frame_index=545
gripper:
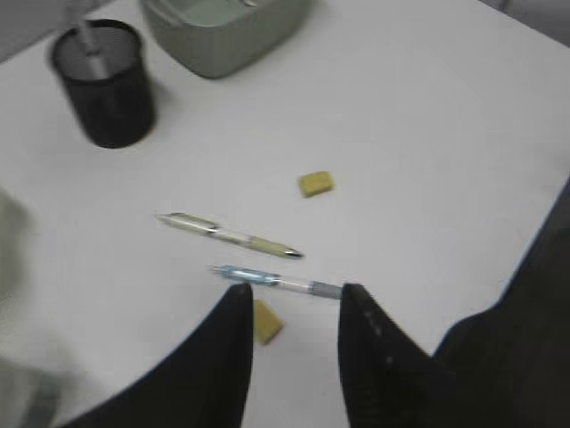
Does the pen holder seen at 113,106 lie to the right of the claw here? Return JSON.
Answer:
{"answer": false}
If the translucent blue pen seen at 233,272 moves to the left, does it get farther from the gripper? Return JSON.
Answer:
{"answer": true}
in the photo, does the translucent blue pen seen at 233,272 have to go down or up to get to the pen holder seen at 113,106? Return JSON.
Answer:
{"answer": "up"}
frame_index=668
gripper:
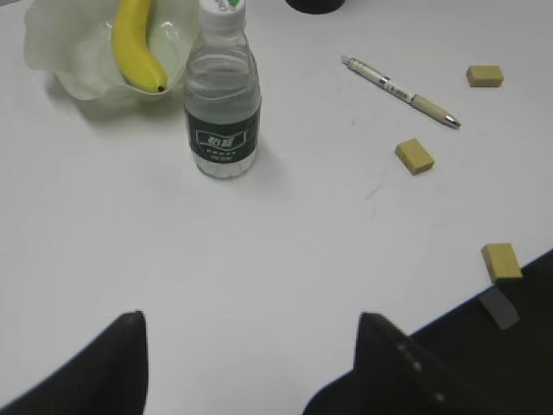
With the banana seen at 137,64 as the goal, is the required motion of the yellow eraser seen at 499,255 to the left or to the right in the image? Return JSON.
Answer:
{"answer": "left"}
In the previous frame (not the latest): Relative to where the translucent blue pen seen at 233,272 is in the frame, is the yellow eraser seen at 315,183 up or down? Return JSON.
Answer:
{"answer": "up"}
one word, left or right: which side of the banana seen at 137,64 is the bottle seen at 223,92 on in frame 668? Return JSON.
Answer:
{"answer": "right"}
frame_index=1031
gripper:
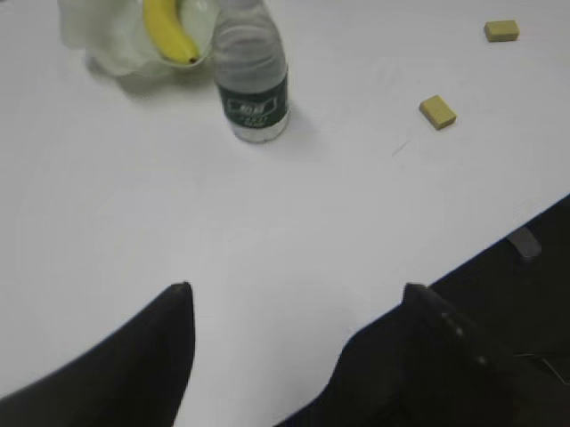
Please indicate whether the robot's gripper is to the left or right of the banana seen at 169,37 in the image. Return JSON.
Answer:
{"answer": "right"}
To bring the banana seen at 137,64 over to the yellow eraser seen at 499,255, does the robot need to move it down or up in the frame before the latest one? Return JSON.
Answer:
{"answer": "down"}
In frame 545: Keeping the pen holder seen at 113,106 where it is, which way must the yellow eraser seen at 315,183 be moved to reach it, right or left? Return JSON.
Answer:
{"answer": "left"}
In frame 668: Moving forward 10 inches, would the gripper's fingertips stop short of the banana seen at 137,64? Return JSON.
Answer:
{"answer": true}
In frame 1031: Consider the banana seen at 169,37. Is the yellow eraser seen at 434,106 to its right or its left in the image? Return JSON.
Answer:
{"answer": "right"}
